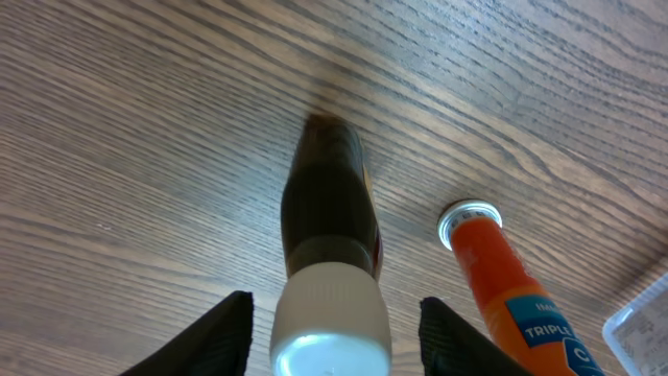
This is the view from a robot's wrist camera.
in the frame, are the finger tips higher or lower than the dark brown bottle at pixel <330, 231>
lower
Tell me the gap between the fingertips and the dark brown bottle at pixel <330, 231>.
22 mm
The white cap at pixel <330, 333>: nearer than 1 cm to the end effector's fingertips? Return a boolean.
false
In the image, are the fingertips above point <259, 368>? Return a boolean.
true
